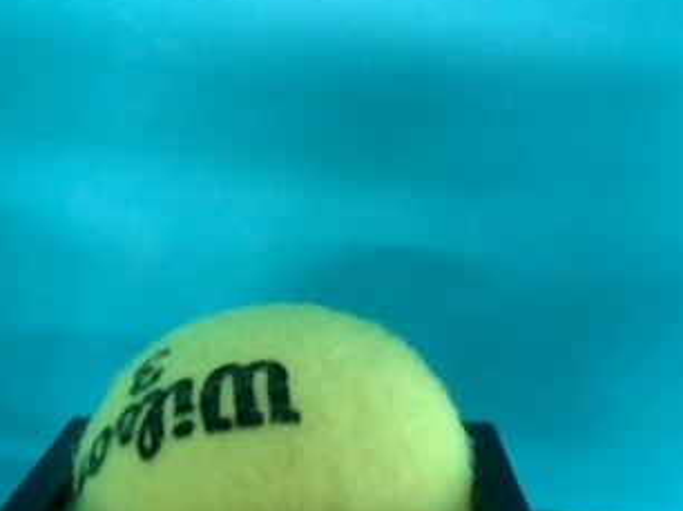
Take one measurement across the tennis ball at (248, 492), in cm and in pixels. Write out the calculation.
Real size ≈ 5.8 cm
Opposite edges: (74, 492), (469, 492)
Size in the image = 469 - 74 = 395 px
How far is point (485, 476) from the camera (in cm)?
13.3
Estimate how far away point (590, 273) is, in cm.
22.6
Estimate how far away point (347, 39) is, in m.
0.21
